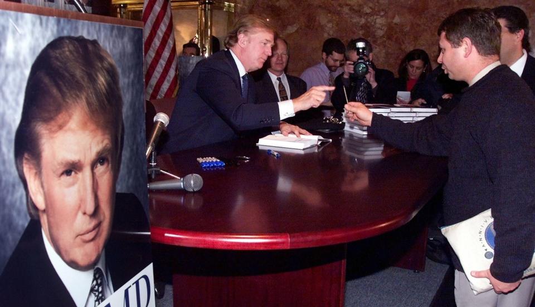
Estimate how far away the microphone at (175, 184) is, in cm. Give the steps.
Opposite edges: (148, 184), (203, 183)
Actual size parallel to the image plane ≈ 16.6 cm
Size in pixels = √((203 - 148)² + (184 - 183)²) = 55 px
Focal length ≈ 510 px
Distance from the camera = focal length × actual size / size in pixels = 510 × 16.6 / 55 = 153.9 cm
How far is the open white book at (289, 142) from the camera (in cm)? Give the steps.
Opposite edges: (262, 137), (329, 141)
Actual size parallel to the image plane ≈ 33.0 cm
Size in pixels = √((329 - 262)² + (141 - 137)²) = 67 px
Distance from the camera = focal length × actual size / size in pixels = 510 × 33.0 / 67 = 251.2 cm
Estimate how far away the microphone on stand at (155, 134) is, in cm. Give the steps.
Opposite edges: (168, 115), (146, 159)
Actual size parallel to the image plane ≈ 16.5 cm
Size in pixels = √((168 - 146)² + (159 - 115)²) = 49 px
Distance from the camera = focal length × actual size / size in pixels = 510 × 16.5 / 49 = 171.7 cm
